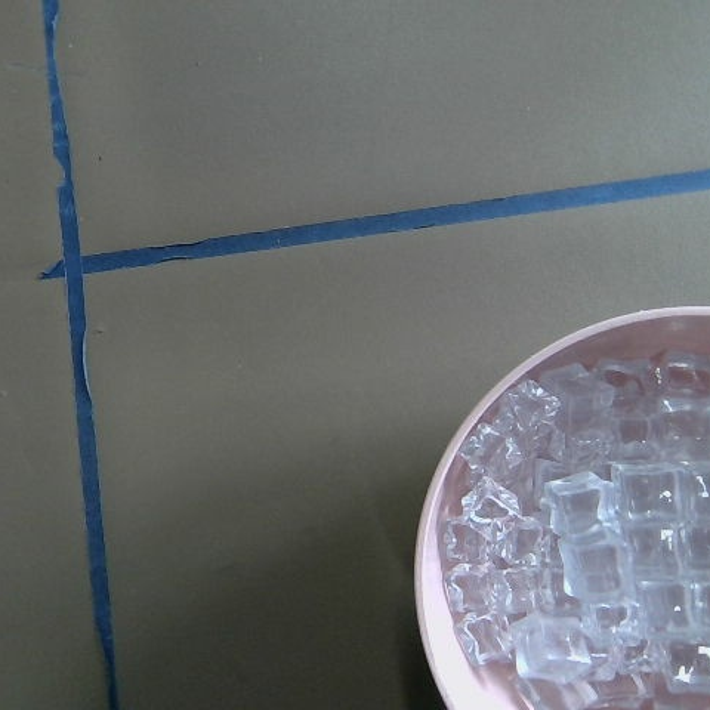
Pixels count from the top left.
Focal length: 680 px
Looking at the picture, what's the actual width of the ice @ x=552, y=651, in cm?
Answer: 2.9
